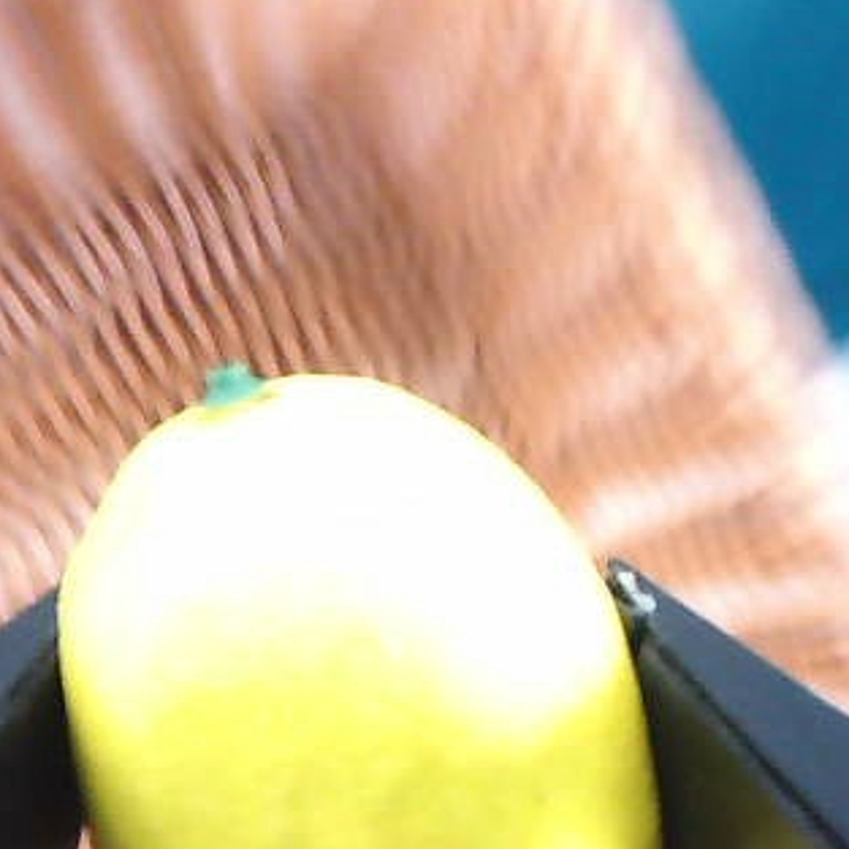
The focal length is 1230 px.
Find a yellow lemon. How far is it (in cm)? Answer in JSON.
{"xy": [351, 687], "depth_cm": 9.2}
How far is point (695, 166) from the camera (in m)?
0.197
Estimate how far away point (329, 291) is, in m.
0.244
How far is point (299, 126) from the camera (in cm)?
24.7
